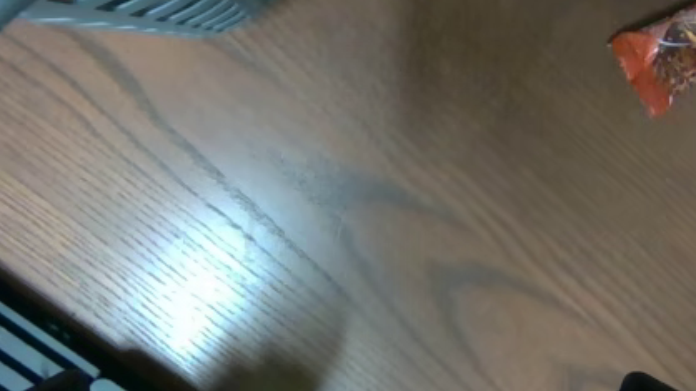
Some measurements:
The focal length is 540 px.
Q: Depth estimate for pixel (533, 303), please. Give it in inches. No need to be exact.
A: About 13 in
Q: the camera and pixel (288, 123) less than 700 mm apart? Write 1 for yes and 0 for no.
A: 1
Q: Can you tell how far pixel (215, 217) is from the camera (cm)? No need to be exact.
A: About 34 cm
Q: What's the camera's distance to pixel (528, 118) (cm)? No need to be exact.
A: About 33 cm
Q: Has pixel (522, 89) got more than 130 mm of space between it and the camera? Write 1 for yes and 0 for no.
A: 1
